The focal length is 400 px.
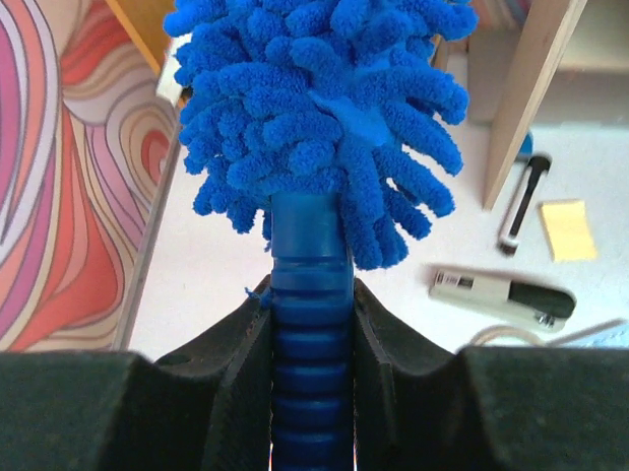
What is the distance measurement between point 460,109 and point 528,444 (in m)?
0.094

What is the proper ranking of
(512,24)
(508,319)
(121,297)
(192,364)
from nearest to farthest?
(192,364) < (508,319) < (121,297) < (512,24)

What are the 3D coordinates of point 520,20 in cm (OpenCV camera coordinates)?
(34.9, -36.4, 66.7)

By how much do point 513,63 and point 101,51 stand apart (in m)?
0.567

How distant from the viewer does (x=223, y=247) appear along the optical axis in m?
0.581

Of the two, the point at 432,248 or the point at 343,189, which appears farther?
the point at 432,248

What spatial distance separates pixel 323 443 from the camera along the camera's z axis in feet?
0.347

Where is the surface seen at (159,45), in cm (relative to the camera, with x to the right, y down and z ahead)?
(-21.0, -25.8, 53.8)

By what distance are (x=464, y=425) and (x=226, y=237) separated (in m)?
0.567

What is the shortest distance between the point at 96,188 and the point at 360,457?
1.930 ft

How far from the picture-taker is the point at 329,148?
10.1cm

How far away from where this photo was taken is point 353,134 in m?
0.102

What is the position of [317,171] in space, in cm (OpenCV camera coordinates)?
(0.1, -1.7, 10.4)

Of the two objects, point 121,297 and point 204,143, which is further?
point 121,297

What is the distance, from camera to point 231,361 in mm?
75

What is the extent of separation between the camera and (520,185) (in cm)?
53.8

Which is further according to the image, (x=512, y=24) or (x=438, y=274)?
(x=512, y=24)

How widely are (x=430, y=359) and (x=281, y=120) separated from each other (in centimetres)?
6.4

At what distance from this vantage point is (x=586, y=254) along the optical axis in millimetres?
485

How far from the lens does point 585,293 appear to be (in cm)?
46.6

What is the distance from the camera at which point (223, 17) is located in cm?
11.4

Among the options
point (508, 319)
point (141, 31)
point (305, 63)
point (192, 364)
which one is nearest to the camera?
point (192, 364)

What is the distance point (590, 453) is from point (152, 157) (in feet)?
2.525
